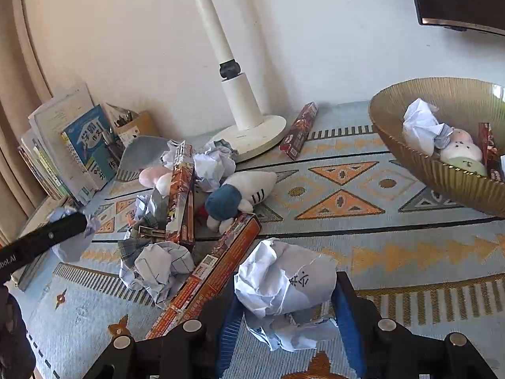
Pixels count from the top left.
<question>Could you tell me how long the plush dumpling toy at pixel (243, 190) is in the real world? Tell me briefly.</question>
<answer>close to 8.3 centimeters</answer>
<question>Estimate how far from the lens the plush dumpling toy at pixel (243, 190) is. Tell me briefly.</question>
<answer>Looks like 24.2 centimeters.</answer>
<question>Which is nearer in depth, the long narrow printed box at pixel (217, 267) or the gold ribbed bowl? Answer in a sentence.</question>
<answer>The gold ribbed bowl is closer to the camera.</answer>
